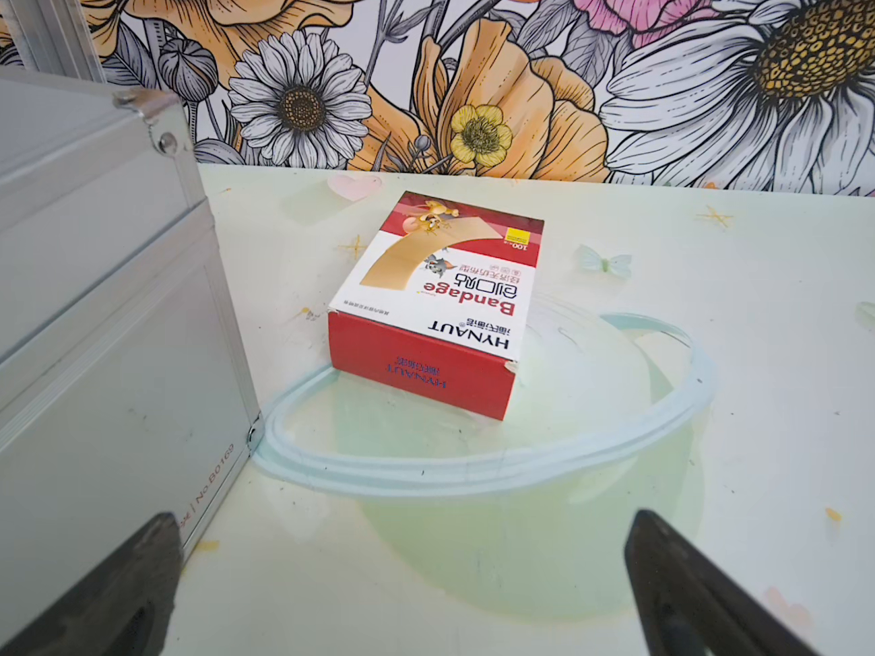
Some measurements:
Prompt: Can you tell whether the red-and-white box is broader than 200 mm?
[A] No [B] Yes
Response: A

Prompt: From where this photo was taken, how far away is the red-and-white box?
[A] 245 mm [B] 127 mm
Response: A

